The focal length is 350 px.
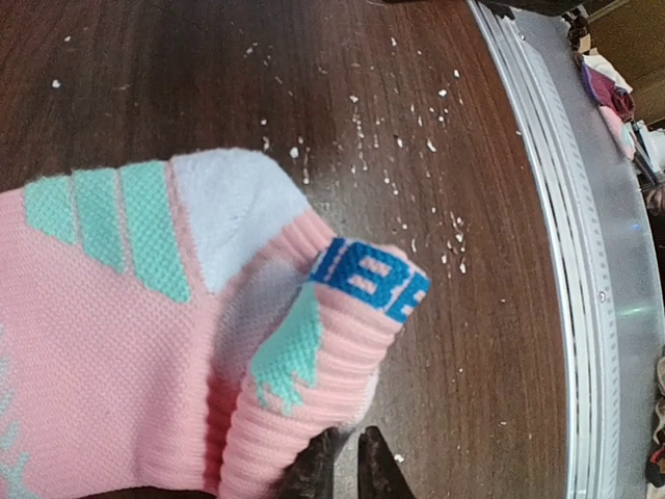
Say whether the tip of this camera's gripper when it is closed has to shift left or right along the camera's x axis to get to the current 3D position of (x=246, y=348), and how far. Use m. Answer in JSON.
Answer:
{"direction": "left", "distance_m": 0.027}

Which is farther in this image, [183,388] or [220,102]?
[220,102]

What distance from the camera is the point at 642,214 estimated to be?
1.571ft

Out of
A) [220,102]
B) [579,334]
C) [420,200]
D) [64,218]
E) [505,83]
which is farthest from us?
[505,83]

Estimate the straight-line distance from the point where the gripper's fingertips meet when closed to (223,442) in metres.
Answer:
0.035

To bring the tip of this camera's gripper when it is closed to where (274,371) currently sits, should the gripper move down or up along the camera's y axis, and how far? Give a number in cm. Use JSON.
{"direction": "up", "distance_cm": 2.8}

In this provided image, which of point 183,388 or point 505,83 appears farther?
point 505,83

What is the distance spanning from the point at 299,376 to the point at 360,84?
0.131 meters

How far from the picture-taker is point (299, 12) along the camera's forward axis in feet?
0.459

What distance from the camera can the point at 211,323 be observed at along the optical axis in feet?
0.280

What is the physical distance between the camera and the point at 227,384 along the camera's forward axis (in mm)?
85

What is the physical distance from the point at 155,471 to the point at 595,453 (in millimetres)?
321

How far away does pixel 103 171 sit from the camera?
7.5cm

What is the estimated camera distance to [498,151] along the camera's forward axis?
0.201 m

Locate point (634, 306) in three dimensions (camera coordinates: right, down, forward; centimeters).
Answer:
(35.9, 5.6, 32.3)

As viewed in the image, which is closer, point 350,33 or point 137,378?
point 137,378

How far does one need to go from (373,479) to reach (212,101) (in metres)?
0.123

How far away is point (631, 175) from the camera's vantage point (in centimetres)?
48.6

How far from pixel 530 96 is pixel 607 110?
332 millimetres

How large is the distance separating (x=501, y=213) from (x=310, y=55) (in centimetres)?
13.3

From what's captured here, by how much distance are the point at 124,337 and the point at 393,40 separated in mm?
193

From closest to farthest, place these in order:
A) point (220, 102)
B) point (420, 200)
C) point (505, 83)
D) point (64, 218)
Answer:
point (64, 218) → point (220, 102) → point (420, 200) → point (505, 83)

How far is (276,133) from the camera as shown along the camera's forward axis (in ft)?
0.393

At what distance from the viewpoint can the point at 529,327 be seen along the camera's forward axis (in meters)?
0.180

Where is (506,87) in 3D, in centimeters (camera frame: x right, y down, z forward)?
(13.3, -13.9, 23.8)

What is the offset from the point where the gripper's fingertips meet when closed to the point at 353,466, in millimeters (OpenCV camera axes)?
(3, 19, 15)

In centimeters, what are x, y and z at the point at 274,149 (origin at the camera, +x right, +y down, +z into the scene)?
(-2.4, -3.9, 11.8)
